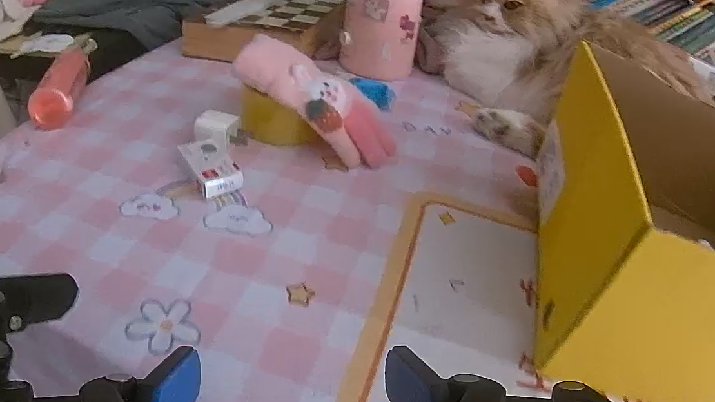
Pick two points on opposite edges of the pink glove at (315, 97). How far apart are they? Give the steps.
Real size ≈ 14.5 cm
Opposite edges: (248, 43), (391, 159)
Size in the image = √((391 − 248)² + (159 − 43)²) = 184 px
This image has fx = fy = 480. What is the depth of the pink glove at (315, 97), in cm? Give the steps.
Depth = focal length × real size / size in the image = 480 × 14.5 / 184 = 37.8 cm
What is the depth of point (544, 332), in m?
0.236
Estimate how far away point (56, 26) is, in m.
0.578
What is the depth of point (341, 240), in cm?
30.6
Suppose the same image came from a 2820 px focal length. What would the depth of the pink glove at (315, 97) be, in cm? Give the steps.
Depth = focal length × real size / size in the image = 2820 × 14.5 / 184 = 222.2 cm
